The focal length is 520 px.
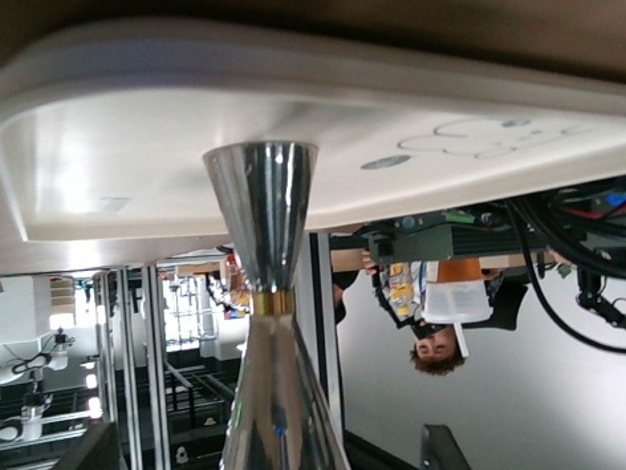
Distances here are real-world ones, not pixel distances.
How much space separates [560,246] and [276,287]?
21.4 centimetres

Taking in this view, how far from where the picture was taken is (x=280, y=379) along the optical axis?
0.166 metres

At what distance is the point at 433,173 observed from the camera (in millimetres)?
257

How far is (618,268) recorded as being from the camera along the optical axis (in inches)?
11.63

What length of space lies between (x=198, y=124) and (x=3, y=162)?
0.048 m

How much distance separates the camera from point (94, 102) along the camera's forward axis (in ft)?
0.368

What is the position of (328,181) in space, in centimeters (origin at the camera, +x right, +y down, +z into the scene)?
(0.7, -2.6, 25.8)

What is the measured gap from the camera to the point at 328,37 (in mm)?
92

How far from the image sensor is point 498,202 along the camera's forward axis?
392mm

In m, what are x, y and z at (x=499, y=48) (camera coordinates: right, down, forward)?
(0.039, -0.038, 0.109)

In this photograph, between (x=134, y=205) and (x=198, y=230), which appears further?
(x=198, y=230)

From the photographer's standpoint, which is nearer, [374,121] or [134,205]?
[374,121]

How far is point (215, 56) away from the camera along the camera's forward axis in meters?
0.080

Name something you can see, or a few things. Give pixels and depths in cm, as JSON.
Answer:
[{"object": "steel hourglass-shaped jigger", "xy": [271, 321], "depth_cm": 17.3}]

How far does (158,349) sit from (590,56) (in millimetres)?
1687

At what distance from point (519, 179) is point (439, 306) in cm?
64.5

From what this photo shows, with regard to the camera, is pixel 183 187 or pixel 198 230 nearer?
pixel 183 187

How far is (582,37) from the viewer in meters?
0.107
